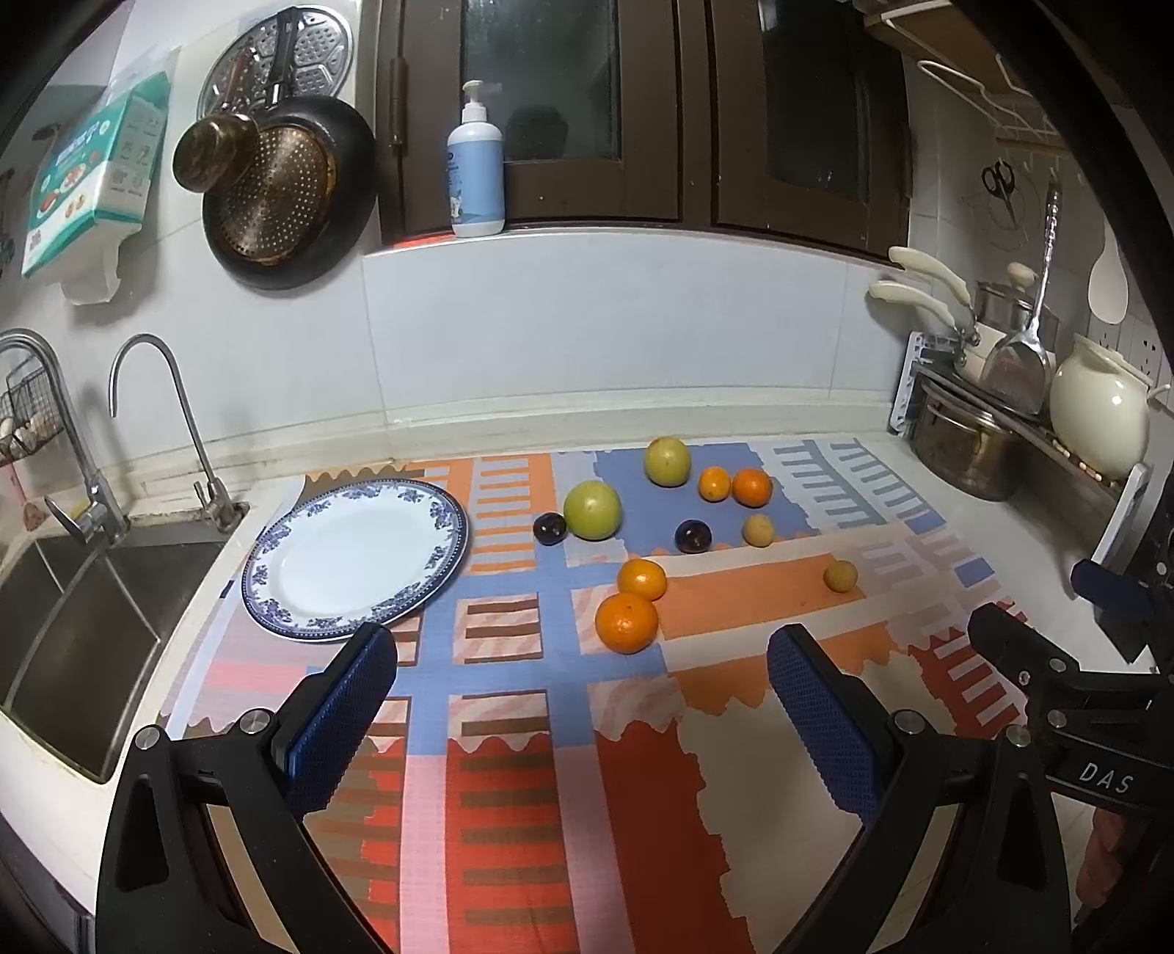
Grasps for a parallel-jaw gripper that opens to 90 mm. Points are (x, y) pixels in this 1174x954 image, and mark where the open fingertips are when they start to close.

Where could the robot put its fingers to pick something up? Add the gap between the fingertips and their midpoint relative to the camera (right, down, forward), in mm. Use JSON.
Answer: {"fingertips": [[732, 531], [780, 544]], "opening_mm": 45, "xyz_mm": [152, 34, 373]}

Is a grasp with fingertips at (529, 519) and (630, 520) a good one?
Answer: Yes

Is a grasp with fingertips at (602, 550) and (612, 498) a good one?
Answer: Yes

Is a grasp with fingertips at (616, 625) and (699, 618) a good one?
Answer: No

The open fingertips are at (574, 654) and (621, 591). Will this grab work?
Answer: No

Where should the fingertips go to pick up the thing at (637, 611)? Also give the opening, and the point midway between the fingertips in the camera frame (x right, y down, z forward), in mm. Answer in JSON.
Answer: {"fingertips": [[582, 629], [668, 627]], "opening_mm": 58, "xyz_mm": [29, 87, 294]}

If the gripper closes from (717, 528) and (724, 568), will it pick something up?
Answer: No

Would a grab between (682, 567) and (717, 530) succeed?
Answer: Yes

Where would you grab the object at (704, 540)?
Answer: [[665, 536], [721, 547]]

